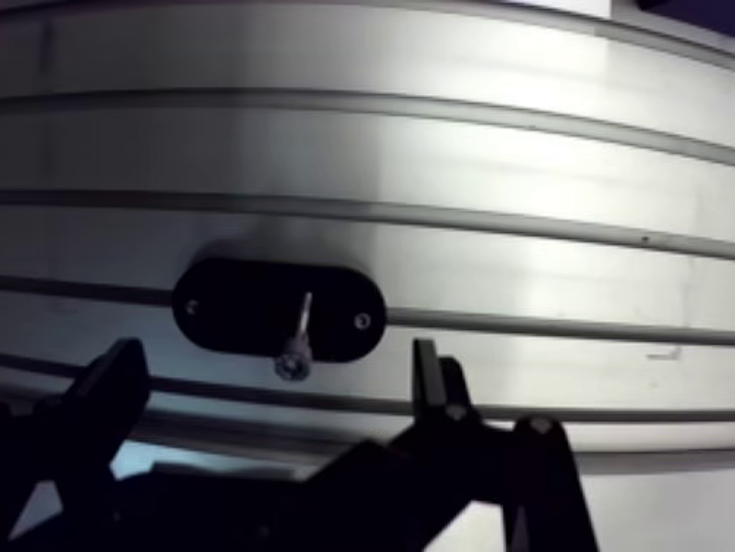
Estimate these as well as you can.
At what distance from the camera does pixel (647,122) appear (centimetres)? 24.0cm or so.
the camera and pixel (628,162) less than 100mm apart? No.
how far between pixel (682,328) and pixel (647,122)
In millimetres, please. Estimated: 112mm.
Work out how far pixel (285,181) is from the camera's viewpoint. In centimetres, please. 25.5cm.
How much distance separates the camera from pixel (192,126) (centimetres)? The camera is 24.9cm from pixel (192,126).
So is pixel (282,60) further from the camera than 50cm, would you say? No.
